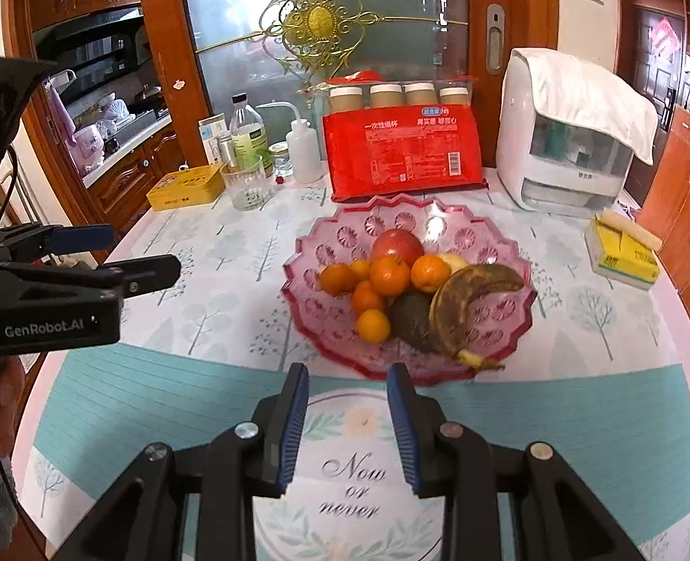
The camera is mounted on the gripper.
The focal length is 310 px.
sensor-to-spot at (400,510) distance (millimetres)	214
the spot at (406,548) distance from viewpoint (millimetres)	187
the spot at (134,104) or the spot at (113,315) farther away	spot at (134,104)
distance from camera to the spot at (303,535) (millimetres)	202
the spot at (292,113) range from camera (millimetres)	622
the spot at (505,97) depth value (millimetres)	441
